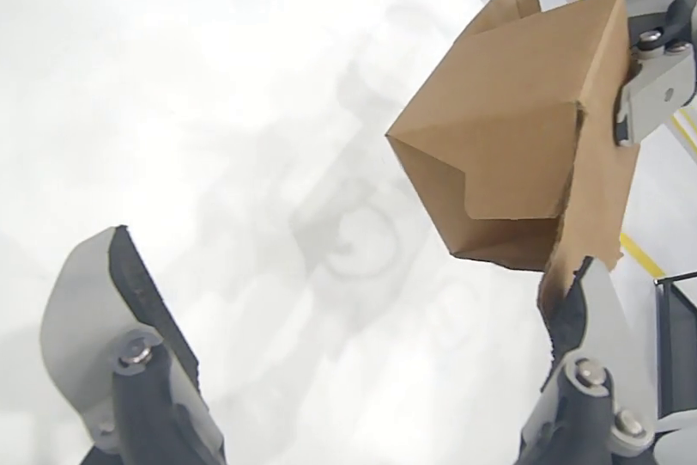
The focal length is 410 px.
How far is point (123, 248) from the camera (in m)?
0.099
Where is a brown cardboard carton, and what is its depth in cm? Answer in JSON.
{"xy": [514, 162], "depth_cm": 14.7}
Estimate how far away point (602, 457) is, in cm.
7.3
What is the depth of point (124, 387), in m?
0.070
